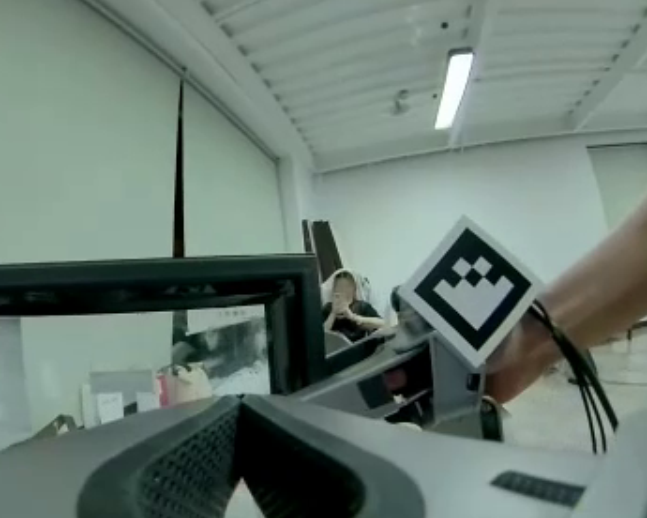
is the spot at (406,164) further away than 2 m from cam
Yep.
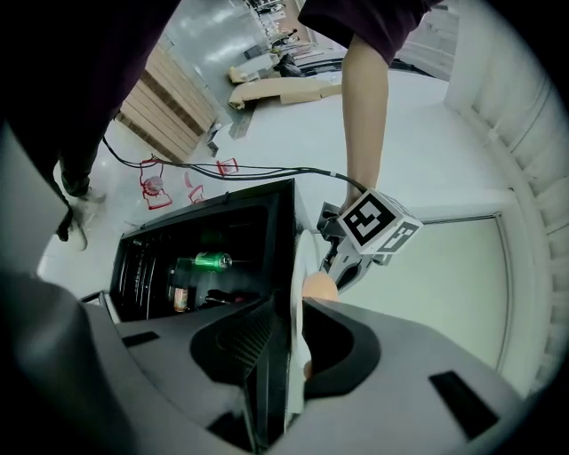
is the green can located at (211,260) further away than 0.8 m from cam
Nope.
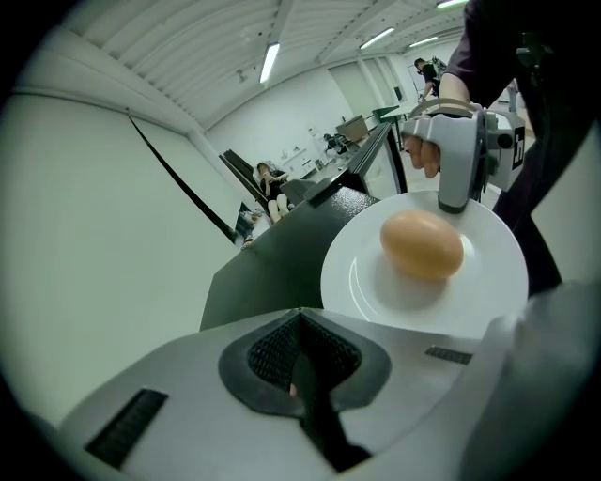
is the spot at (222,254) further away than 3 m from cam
Nope.
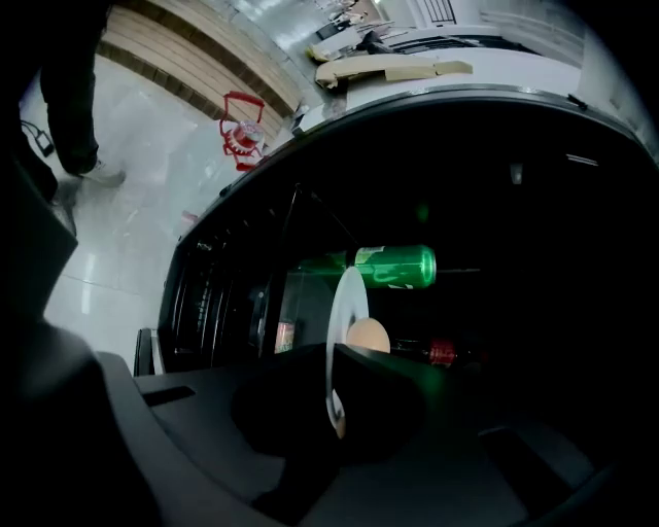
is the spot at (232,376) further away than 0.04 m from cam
Yep.
